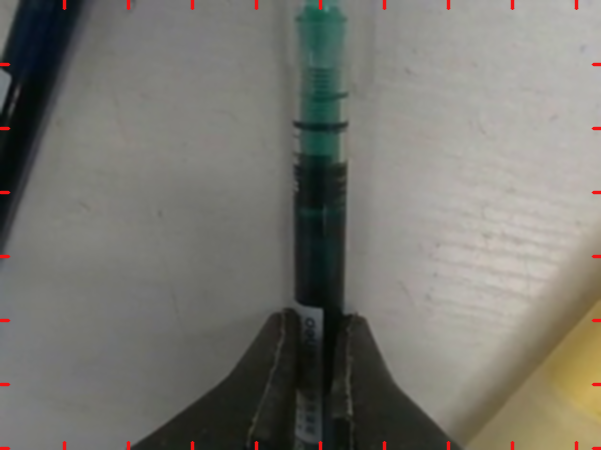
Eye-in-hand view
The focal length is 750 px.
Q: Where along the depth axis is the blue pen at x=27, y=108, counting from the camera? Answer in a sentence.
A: Relative to the camera, the blue pen at x=27, y=108 sits at a depth of 0.133 meters.
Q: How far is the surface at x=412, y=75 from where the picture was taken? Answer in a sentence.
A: As far as I can tell, the surface at x=412, y=75 is 0.135 meters from the camera.
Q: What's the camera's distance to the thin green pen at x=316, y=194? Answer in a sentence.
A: The thin green pen at x=316, y=194 appears at a camera distance of 0.134 meters.
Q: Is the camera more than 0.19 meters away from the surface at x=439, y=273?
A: No.
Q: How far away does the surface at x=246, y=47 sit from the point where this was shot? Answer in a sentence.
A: From the viewpoint of this photo, the surface at x=246, y=47 is 0.134 meters away.
